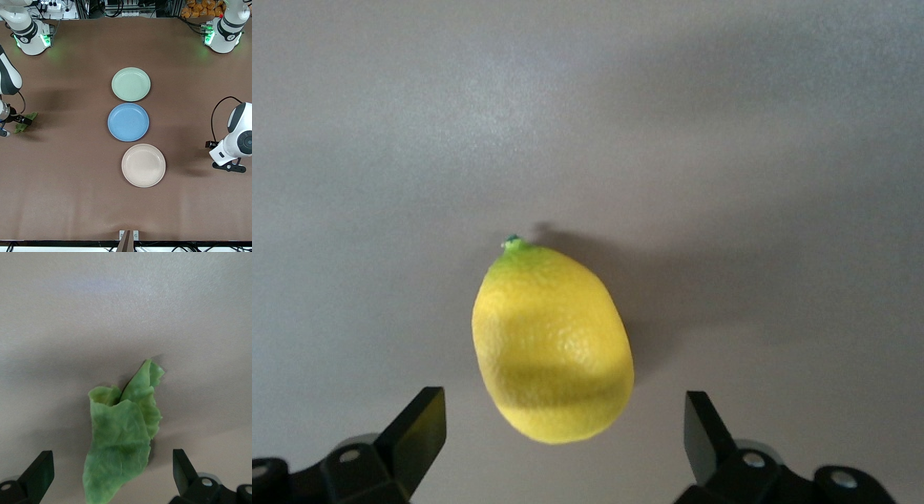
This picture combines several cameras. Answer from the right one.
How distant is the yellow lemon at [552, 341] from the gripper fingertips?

The distance separating the yellow lemon at [552, 341] from the fingertips is 35mm.

